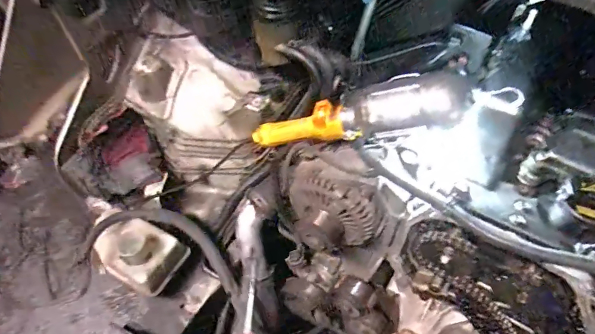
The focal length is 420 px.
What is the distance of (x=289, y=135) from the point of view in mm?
599

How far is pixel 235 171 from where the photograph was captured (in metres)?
0.962

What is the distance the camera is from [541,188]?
0.508 m

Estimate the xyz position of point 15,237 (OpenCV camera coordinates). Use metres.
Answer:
(-0.981, 0.252, 1.533)

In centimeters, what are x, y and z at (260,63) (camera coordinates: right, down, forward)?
(-6.8, -19.5, 83.3)

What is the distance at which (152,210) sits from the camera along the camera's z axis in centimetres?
84.8

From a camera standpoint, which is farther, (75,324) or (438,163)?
(75,324)

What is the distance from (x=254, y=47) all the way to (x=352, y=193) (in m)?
0.401

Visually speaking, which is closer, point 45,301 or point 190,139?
point 190,139

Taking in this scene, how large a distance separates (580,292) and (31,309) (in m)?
1.588

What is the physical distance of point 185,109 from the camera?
908 millimetres

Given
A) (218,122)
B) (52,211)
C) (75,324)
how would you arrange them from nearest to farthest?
(218,122) → (75,324) → (52,211)

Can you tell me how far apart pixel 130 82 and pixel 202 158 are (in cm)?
20.8

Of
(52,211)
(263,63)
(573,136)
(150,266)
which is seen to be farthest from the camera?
(52,211)

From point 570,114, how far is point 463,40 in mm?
213

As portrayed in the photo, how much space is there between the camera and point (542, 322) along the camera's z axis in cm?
51.9

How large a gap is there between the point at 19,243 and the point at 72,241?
173mm

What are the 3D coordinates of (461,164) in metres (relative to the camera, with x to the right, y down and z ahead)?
(0.230, -0.003, 0.575)

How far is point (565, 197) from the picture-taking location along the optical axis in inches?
17.20

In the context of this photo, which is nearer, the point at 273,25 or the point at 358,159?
the point at 358,159

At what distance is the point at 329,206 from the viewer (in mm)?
573

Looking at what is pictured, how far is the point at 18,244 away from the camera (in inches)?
60.23

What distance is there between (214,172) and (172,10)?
34.9cm
